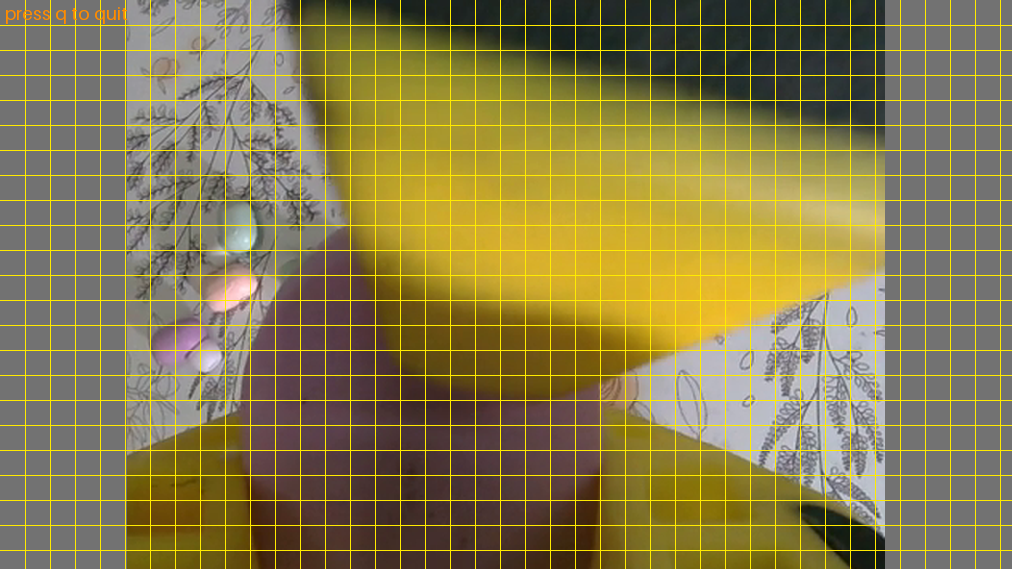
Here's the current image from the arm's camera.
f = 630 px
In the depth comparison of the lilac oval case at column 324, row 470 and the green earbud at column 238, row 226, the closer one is the lilac oval case.
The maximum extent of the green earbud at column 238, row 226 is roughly 2.3 centimeters.
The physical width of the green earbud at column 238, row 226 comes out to 1.6 centimeters.
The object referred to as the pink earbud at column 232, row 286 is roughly 2.1 centimeters long.
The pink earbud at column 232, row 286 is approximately 1.5 centimeters in width.
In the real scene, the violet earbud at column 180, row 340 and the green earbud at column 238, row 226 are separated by 4.8 centimeters, point to point.
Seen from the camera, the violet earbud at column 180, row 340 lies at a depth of 23.3 centimeters.
